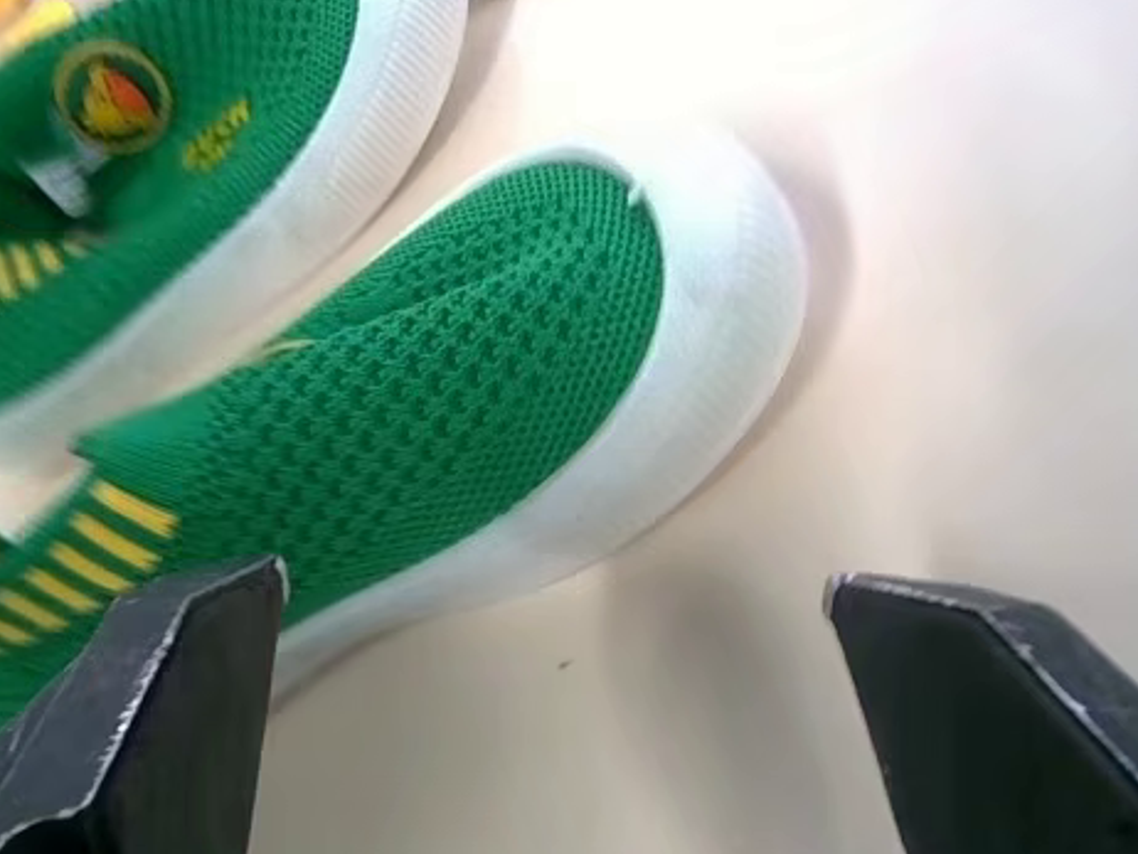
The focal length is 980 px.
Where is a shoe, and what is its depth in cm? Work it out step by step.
Pixel: (112, 198)
Edges: (88, 18), (215, 328)
Apparent size = √((215 − 88)² + (328 − 18)²) = 335 px
Real size ≈ 7.0 cm
Distance = focal length × real size / apparent size = 980 × 7.0 / 335 = 20.5 cm
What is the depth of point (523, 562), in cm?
14.6
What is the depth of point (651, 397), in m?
0.135
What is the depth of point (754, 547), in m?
0.134
